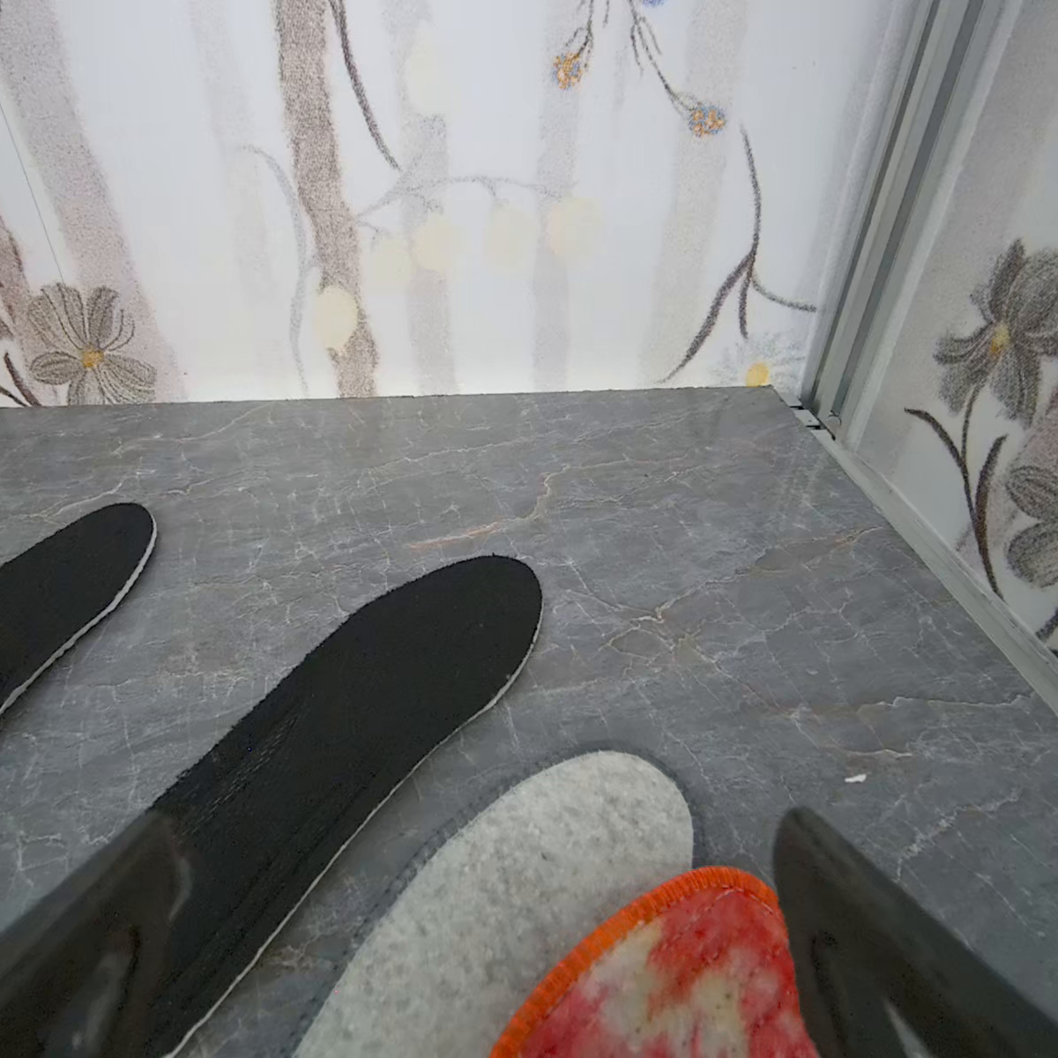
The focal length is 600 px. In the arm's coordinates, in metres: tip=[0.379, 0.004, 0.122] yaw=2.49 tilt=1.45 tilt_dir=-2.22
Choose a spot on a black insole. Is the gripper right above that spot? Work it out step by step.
Black insole: at (426, 655)
Going straight down, the gripper lands: below the image
Gap right in the image ~ -0.023 m
Gap up in the image ~ 0.136 m
Image right, in the arm's axes = (cos(yaw), sin(yaw)) = (cos(2.49), sin(2.49)) = (-0.795, 0.606)
Image up, in the arm's axes = (-sin(yaw), cos(yaw)) = (-0.606, -0.795)
Move = gap right * image right + gap up * image up = -0.023 * (-0.795, 0.606) + 0.136 * (-0.606, -0.795) = (-0.064, -0.122) m
Target = tip + move = (0.379, 0.004) + (-0.064, -0.122) = (0.315, -0.118) m
Length of the move = sqrt((-0.064)**2 + (-0.122)**2) = 0.138 m
Lined up (within 0.02 m)? 0.138 >= 0.02, so no
